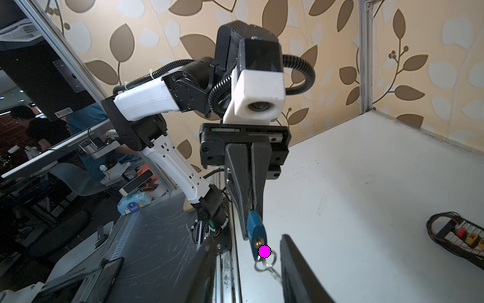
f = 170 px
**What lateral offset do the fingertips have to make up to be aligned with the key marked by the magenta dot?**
Estimate: 12 mm to the right.

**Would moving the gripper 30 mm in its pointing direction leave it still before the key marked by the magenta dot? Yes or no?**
no

